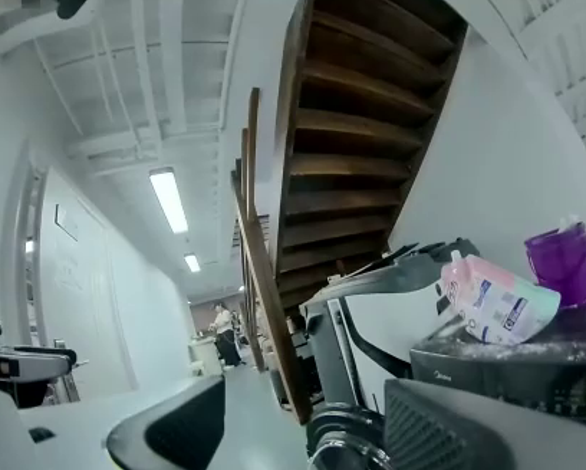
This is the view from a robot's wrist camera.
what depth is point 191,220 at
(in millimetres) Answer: The camera is 3058 mm from point 191,220.
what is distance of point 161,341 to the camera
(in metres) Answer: It's 2.379 m away.
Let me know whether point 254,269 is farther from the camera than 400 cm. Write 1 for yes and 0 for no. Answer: 0
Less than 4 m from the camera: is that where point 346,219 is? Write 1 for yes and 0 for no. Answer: 1
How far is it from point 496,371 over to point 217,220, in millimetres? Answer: About 3404 mm, straight-line.
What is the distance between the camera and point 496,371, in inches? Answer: Maybe 8.9 in.
